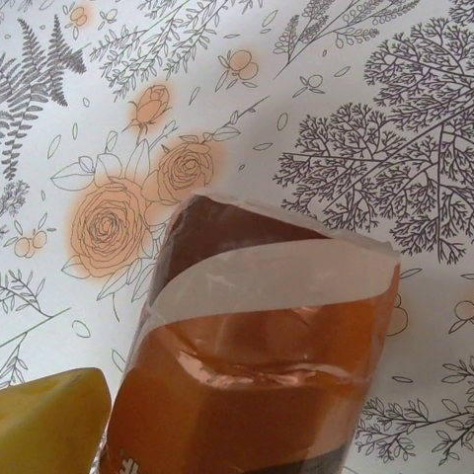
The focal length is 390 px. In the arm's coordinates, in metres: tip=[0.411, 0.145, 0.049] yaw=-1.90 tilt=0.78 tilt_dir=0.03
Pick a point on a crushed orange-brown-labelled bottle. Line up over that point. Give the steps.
Crushed orange-brown-labelled bottle: at (262, 336)
Going straight down, the gripper lands at: (299, 383)
Gap right in the picture ≈ 0.003 m
Gap up in the picture ≈ 0.010 m
Picture right, in the arm's axes = (cos(yaw), sin(yaw)) = (cos(-1.90), sin(-1.90)) = (-0.323, -0.946)
Picture up, in the arm's axes = (-sin(yaw), cos(yaw)) = (0.946, -0.323)
Move = gap right × picture right + gap up × picture up = 0.003 × (-0.323, -0.946) + 0.010 × (0.946, -0.323) = (0.008, -0.006) m
Target = tip + move = (0.411, 0.145) + (0.008, -0.006) = (0.419, 0.139) m
Distance to move = √(0.008² + (-0.006)²) = 0.010 m
Lined up to begin with (within 0.02 m)? 0.010 < 0.02, so yes
